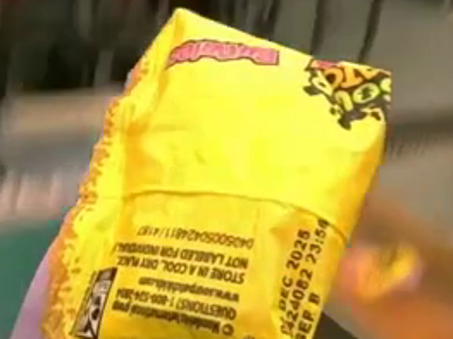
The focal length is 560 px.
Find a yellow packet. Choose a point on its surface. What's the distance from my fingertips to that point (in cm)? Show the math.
Where the fingertips would meet: pixel (299, 324), depth: about 10.9 cm
Yellow packet: pixel (209, 195), depth: about 9.3 cm
Ahead = object depth - fingertip depth = 9.3 - 10.9 = -1.6 cm
Right of the fingertips: about -1.7 cm
Down from the fingertips: about -2.4 cm
Total distance = sqrt(ahead^2 + right^2 + down^2) = sqrt((-1.6)^2 + (-1.7)^2 + (-2.4)^2) = 3.3 cm
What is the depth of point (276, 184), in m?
0.093
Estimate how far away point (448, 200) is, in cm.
256.4
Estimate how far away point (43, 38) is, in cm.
233.0
